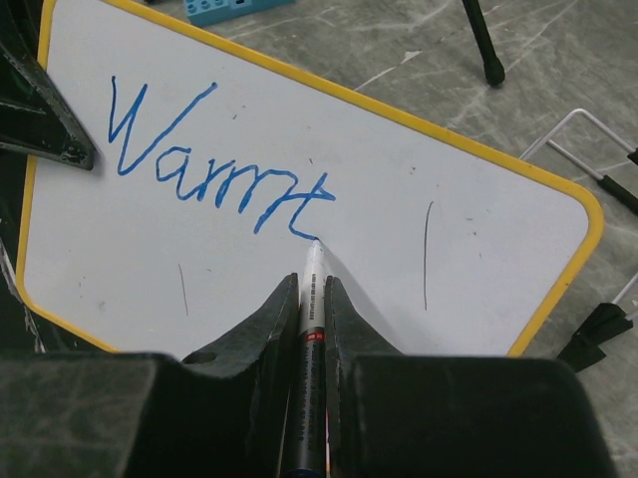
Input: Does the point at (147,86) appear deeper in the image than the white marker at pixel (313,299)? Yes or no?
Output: yes
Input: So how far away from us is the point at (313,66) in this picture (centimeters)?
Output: 44.2 cm
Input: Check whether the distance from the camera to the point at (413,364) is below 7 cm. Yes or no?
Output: yes
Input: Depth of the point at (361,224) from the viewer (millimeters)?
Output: 187 mm
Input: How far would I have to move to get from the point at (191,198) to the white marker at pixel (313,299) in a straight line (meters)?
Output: 0.106 m
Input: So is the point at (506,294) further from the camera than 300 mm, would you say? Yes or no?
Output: no
